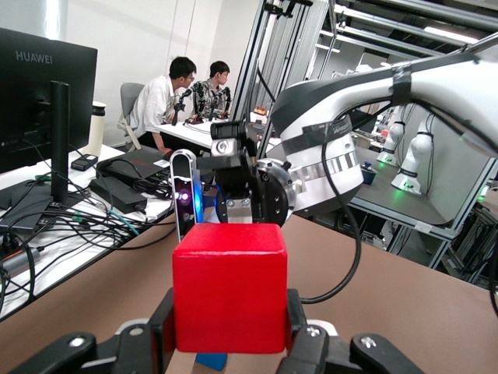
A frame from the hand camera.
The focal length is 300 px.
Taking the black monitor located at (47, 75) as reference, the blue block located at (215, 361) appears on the right side in the photo.
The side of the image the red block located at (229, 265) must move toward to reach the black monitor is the left.
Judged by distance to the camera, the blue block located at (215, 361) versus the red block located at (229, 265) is farther.
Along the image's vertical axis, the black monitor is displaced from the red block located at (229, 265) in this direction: up.
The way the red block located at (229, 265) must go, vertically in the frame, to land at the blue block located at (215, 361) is down.
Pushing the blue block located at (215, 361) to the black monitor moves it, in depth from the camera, farther
